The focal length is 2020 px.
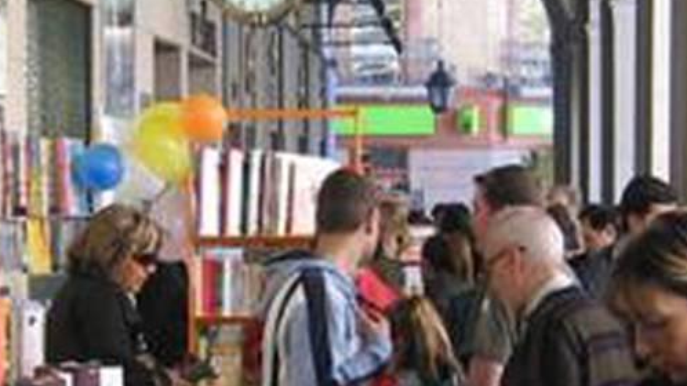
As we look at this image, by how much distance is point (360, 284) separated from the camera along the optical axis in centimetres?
737

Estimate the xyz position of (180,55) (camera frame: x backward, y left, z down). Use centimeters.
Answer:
(-1304, 106, -89)

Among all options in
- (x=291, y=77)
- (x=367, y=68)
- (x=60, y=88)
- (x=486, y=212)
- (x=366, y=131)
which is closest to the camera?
(x=486, y=212)

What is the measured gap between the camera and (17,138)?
7.44m

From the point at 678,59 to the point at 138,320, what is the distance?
5496 millimetres

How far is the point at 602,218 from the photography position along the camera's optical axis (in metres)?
10.8

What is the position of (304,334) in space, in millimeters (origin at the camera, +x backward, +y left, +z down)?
(-5907, 115, 414)

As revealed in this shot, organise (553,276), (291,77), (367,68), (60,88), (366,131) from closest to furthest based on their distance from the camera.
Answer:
(553,276), (60,88), (291,77), (366,131), (367,68)

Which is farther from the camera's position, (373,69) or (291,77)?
(373,69)

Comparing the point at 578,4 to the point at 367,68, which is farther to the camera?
the point at 367,68

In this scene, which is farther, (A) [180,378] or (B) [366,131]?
(B) [366,131]

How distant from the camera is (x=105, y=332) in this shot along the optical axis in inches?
278

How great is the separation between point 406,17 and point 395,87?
18.1 ft

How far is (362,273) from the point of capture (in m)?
7.56

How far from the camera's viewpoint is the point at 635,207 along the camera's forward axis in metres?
8.39

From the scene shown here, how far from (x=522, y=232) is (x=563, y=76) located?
840 inches

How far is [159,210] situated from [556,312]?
178 inches

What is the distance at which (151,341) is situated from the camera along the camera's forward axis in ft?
30.1

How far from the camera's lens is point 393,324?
22.2ft

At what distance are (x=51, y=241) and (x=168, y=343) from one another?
4.38 ft

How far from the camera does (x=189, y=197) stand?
28.7 feet

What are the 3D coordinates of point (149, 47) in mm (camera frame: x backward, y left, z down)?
(-11607, 1115, -837)

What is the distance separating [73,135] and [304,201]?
1.47m
